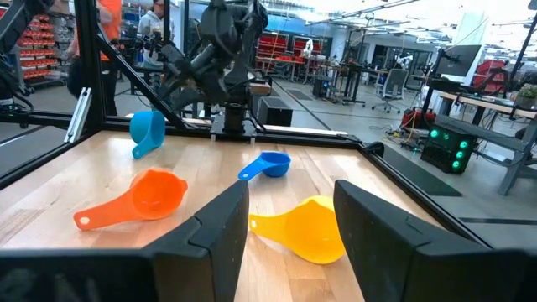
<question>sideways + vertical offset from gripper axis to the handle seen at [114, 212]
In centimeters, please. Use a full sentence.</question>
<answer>In gripper coordinates, pointing the fingers straight at the handle seen at [114, 212] calls for a shift of 21.5 cm left and 14.9 cm down.</answer>
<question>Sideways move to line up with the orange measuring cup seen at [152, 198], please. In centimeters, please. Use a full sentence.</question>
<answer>The side offset from the fingertips to the orange measuring cup seen at [152, 198] works out to 17.7 cm left.</answer>
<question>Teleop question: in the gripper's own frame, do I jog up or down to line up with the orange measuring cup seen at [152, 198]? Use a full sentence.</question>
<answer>To aim directly at the orange measuring cup seen at [152, 198], the end effector must shift, in its own frame, down.</answer>
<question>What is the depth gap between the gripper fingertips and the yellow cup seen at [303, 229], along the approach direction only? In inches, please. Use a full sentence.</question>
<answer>Along the tool axis, the yellow cup seen at [303, 229] sits beyond the tool tip by 7.7 in.</answer>
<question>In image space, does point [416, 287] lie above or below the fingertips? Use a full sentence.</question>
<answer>Point [416, 287] appears below the fingertips in the image.</answer>
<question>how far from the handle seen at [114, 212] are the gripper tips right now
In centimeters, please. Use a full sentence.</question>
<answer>The Euclidean distance from the gripper fingertips to the handle seen at [114, 212] is 33.7 cm.</answer>
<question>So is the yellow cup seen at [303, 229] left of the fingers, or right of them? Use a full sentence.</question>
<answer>From the hand's current position, the yellow cup seen at [303, 229] is to the right.</answer>
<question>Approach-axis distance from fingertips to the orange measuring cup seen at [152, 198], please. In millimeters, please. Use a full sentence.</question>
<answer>Along where the gripper points, the separation between its tips and the orange measuring cup seen at [152, 198] is 246 mm.</answer>
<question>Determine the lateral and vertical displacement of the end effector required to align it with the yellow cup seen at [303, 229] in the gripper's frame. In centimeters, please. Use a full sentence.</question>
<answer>The sideways and vertical offset from the gripper's axis to the yellow cup seen at [303, 229] is 3.5 cm right and 16.2 cm down.</answer>
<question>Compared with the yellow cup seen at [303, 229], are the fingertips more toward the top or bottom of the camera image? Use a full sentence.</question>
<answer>The fingertips are nearer the top of the camera image than the yellow cup seen at [303, 229].</answer>
